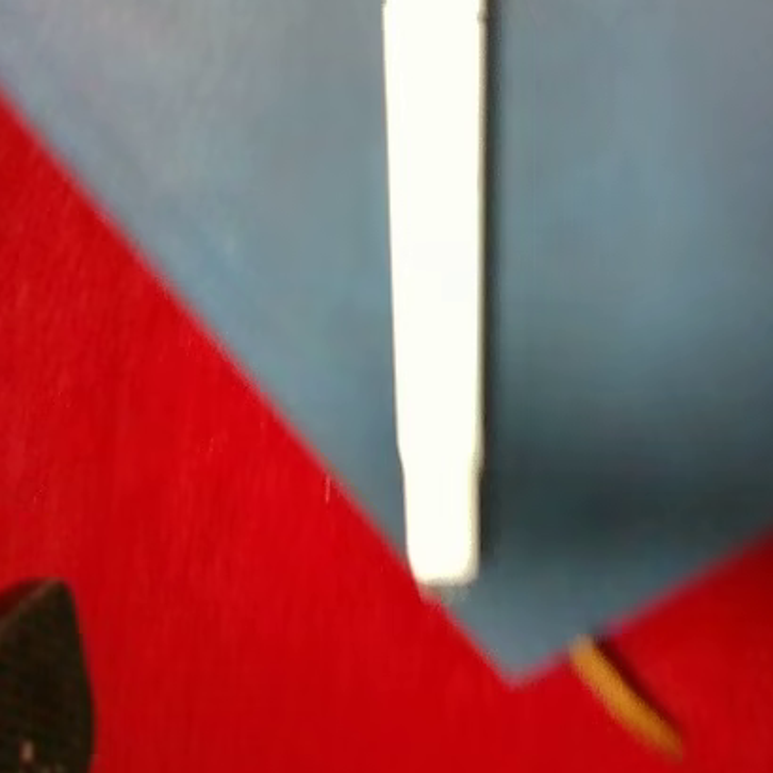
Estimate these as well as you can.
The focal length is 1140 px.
Query: The notebook located at (728, 193): still ahead of the fingertips after they advance 90 millimetres in the direction they face? Yes or no?
Result: yes
Query: The orange ribbon bookmark located at (624, 698): still ahead of the fingertips after they advance 300 millimetres in the direction they face? Yes or no?
Result: no
Query: The pen located at (436, 287): still ahead of the fingertips after they advance 200 millimetres in the direction they face? Yes or no?
Result: no
